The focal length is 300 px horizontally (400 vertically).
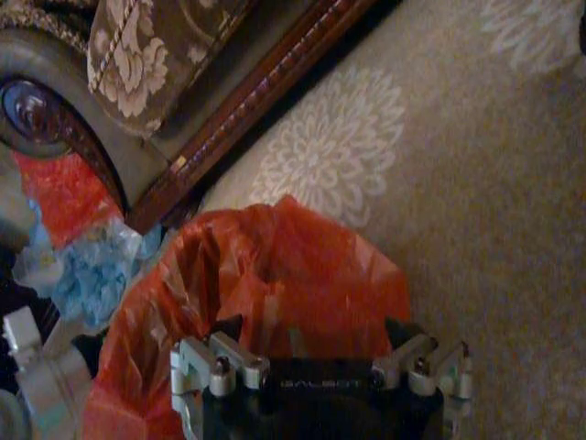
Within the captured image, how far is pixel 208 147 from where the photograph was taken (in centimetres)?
86.6

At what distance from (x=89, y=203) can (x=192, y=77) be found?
2.042ft

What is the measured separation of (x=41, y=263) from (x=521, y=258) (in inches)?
57.55

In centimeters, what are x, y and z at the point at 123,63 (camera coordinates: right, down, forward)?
(-38.1, -26.7, 65.2)

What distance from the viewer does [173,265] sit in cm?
34.7

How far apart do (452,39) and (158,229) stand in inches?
40.87

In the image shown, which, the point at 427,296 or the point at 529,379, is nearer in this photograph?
the point at 529,379

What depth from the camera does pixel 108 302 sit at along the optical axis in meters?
1.151

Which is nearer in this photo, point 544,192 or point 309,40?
point 544,192

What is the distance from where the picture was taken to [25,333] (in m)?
0.352

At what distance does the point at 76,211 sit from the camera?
1023mm

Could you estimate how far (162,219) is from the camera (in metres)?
1.016

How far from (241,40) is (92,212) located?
2.380 ft

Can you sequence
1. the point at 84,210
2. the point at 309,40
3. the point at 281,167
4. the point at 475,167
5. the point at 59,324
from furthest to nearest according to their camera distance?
the point at 59,324, the point at 84,210, the point at 281,167, the point at 309,40, the point at 475,167

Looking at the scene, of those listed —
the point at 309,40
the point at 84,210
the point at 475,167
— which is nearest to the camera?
the point at 475,167

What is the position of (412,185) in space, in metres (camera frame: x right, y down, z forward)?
(0.201, -0.051, 0.512)

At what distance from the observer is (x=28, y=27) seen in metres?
0.700

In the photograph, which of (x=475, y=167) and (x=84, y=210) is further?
(x=84, y=210)

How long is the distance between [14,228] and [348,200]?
2.286 m

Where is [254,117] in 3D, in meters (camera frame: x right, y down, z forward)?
(-0.115, -0.223, 0.824)

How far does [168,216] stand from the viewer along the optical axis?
1.035m

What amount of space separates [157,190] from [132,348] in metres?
0.711

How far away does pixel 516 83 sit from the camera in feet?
1.504
